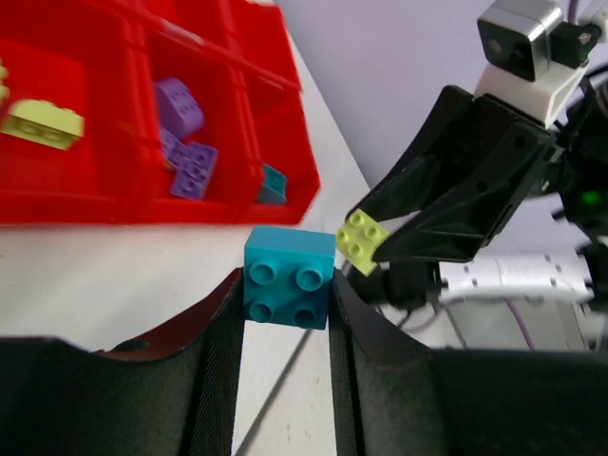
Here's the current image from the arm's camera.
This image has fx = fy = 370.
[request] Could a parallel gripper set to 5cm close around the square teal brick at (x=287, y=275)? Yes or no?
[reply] Yes
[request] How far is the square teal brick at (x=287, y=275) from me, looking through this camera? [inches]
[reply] The z-distance from the camera to the square teal brick at (x=287, y=275) is 5.1in.
